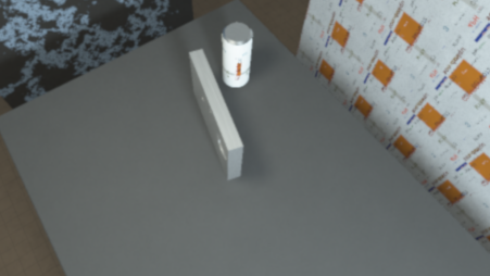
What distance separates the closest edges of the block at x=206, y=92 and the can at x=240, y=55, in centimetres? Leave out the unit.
4.1

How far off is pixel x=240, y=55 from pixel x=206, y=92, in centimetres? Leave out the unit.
11.1

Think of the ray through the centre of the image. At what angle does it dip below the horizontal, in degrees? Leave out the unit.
62

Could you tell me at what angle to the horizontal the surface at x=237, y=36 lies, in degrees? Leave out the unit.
2

